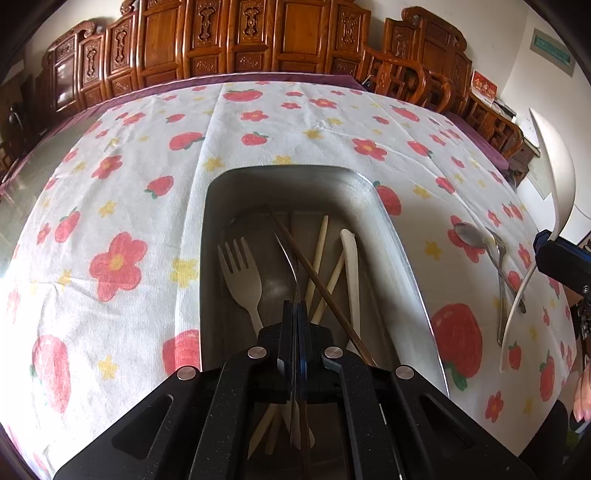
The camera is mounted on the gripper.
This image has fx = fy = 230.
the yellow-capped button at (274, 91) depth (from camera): No yellow-capped button in view
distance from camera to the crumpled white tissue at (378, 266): No crumpled white tissue in this image
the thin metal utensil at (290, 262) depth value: 17 cm
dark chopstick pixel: (314, 275)
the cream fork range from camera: 16 cm
